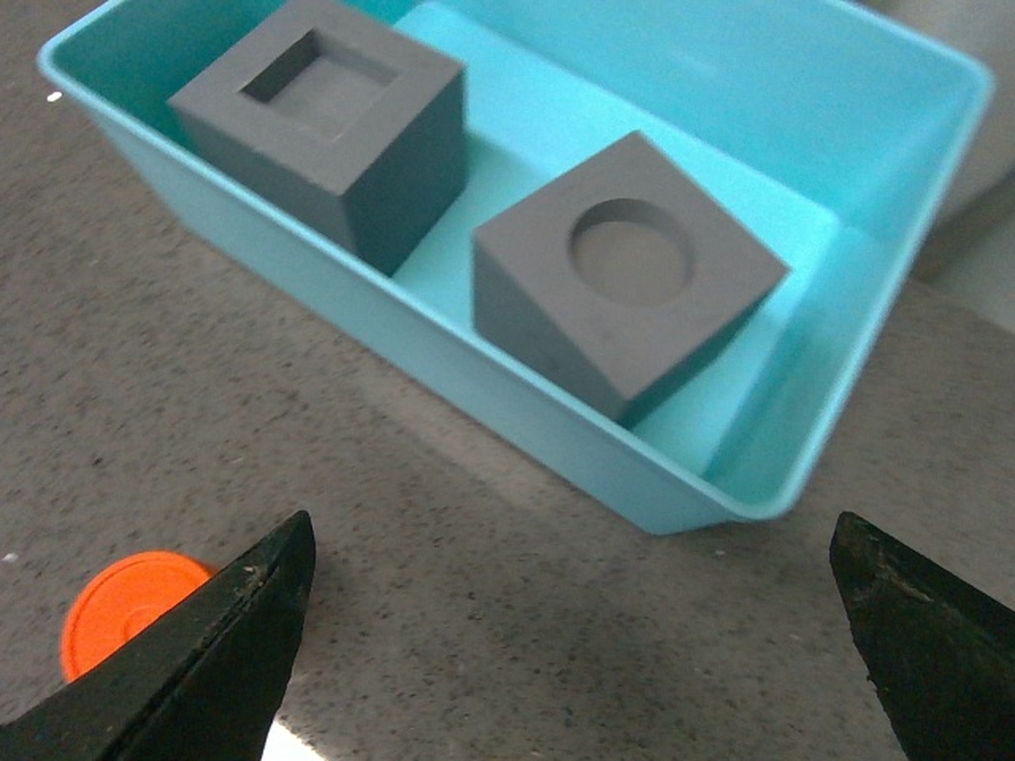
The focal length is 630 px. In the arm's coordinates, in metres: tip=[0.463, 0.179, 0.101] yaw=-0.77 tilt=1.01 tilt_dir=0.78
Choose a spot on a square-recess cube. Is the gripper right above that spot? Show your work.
Square-recess cube: pixel (329, 111)
Where the gripper would land: (506, 646)
Offset right in the image: about -0.087 m
Offset up in the image: about 0.211 m
Image right, in the arm's axes = (cos(yaw), sin(yaw)) = (cos(-0.77), sin(-0.77)) = (0.718, -0.696)
Image up, in the arm's axes = (-sin(yaw), cos(yaw)) = (0.696, 0.718)
Move = offset right * image right + offset up * image up = -0.087 * (0.718, -0.696) + 0.211 * (0.696, 0.718) = (0.084, 0.212) m
Target = tip + move = (0.463, 0.179) + (0.084, 0.212) = (0.547, 0.391) m
Distance to move = sqrt(0.084^2 + 0.212^2) = 0.228 m
Lined up (within 0.02 m)? 0.228 >= 0.02, so no
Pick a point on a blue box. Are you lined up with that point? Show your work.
Blue box: pixel (822, 119)
Where the gripper would land: (506, 646)
Offset right in the image: about 0.152 m
Offset up in the image: about 0.245 m
Image right, in the arm's axes = (cos(yaw), sin(yaw)) = (cos(-0.77), sin(-0.77)) = (0.718, -0.696)
Image up, in the arm's axes = (-sin(yaw), cos(yaw)) = (0.696, 0.718)
Move = offset right * image right + offset up * image up = 0.152 * (0.718, -0.696) + 0.245 * (0.696, 0.718) = (0.280, 0.070) m
Target = tip + move = (0.463, 0.179) + (0.280, 0.070) = (0.743, 0.249) m
Distance to move = sqrt(0.280^2 + 0.070^2) = 0.289 m
Lined up (within 0.02 m)? 0.289 >= 0.02, so no
